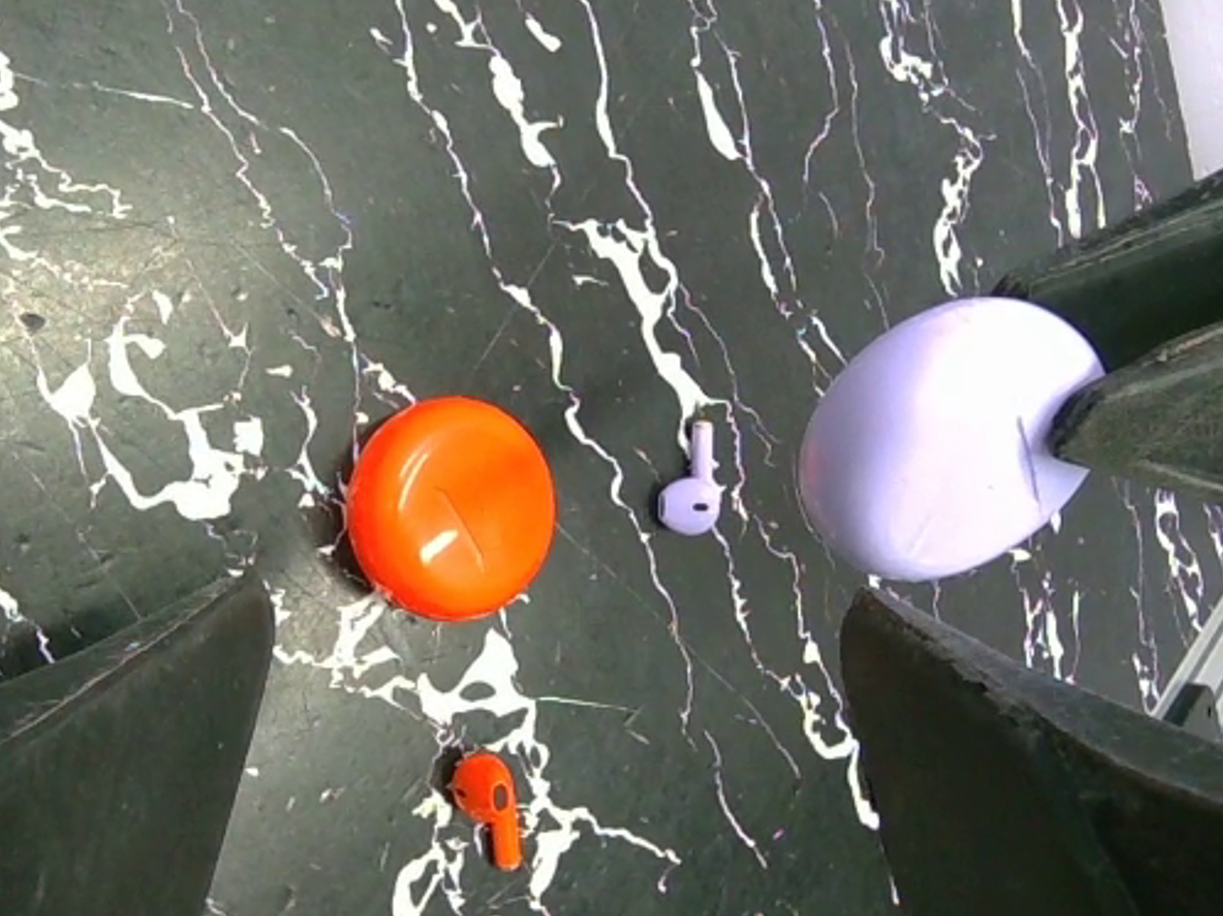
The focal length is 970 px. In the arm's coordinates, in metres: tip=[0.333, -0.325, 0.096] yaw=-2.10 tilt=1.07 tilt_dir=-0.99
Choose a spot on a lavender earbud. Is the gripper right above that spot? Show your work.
Lavender earbud: at (691, 504)
Spot straight below the gripper: (329, 576)
Offset right in the image ≈ 0.100 m
Offset up in the image ≈ 0.017 m
Image right, in the arm's axes = (cos(yaw), sin(yaw)) = (cos(-2.10), sin(-2.10)) = (-0.505, -0.863)
Image up, in the arm's axes = (-sin(yaw), cos(yaw)) = (0.863, -0.505)
Move = offset right · image right + offset up · image up = 0.100 · (-0.505, -0.863) + 0.017 · (0.863, -0.505) = (-0.036, -0.095) m
New position = tip + move = (0.333, -0.325) + (-0.036, -0.095) = (0.297, -0.420) m
Distance to move = √((-0.036)² + (-0.095)²) = 0.102 m
Lined up (within 0.02 m)? 0.102 ≥ 0.02, so no
